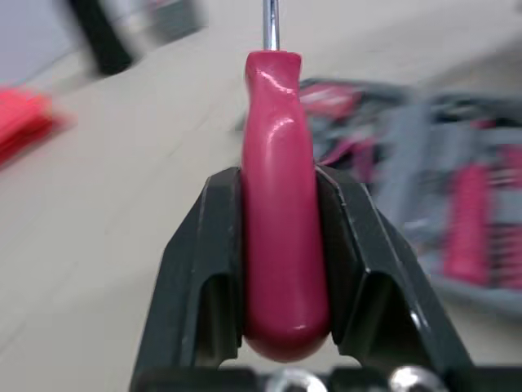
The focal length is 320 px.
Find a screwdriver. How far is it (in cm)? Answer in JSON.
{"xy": [287, 312], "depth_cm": 6.4}
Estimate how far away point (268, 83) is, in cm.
9.9
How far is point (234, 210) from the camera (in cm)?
6.8
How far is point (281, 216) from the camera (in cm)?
7.2
